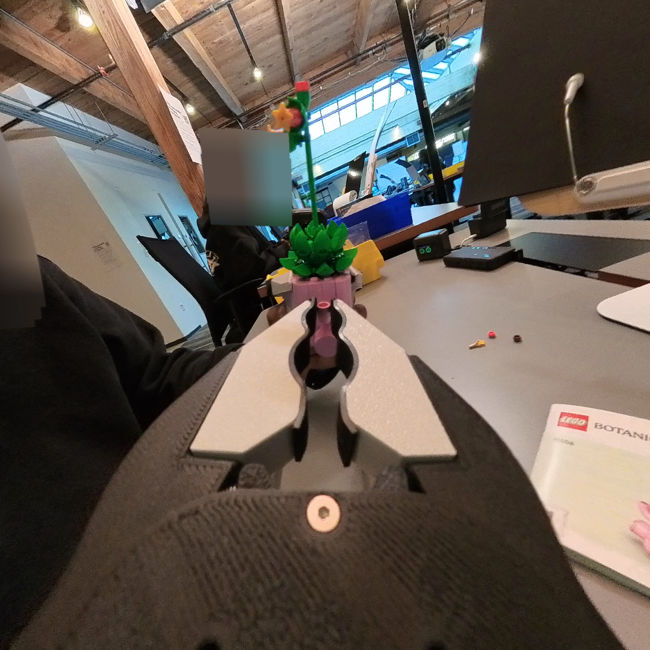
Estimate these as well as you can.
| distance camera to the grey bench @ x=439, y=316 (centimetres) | 41.0 |
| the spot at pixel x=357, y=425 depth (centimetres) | 7.0 |
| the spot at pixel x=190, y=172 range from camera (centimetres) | 180.6 |
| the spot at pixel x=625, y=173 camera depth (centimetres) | 17.7 |
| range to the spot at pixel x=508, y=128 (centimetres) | 26.5 |
